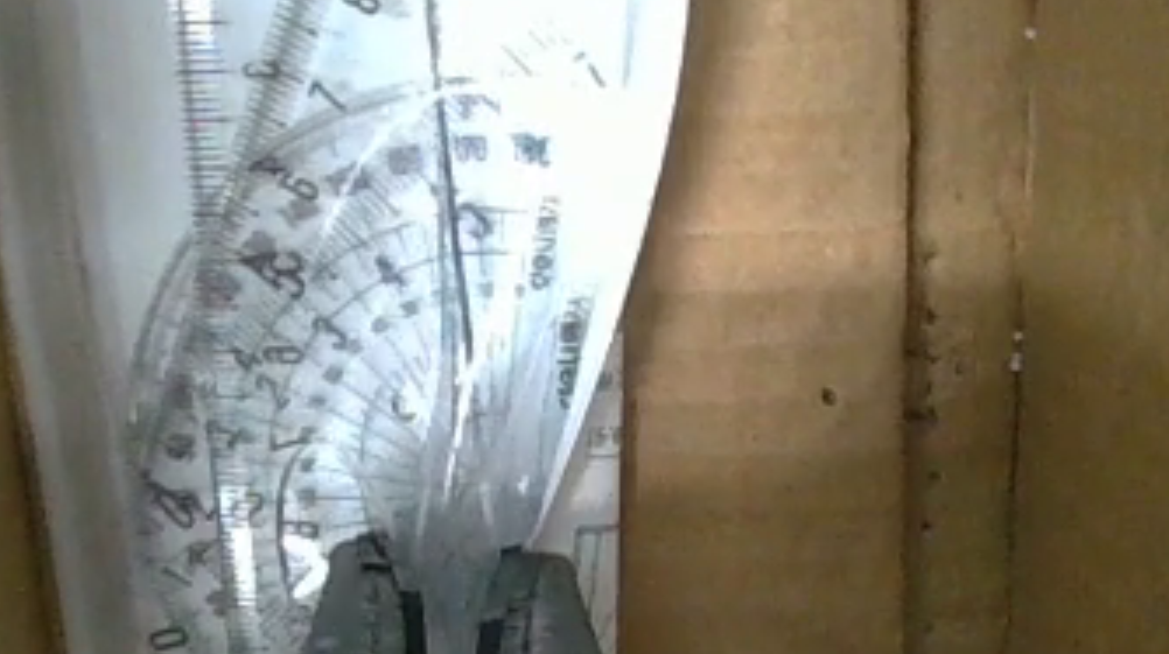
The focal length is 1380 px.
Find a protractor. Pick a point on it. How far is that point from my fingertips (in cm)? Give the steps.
Where the fingertips would meet: at (485, 589), depth: about 14.9 cm
Protractor: at (327, 295), depth: about 15.2 cm
Ahead = object depth - fingertip depth = 15.2 - 14.9 = 0.3 cm
Right of the fingertips: about -1.8 cm
Down from the fingertips: about -3.2 cm
Straight-line distance = sqrt(ahead^2 + right^2 + down^2) = sqrt(0.3^2 + (-1.8)^2 + (-3.2)^2) = 3.7 cm
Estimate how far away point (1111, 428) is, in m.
0.131
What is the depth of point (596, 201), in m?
0.145
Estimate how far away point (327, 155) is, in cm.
15.0
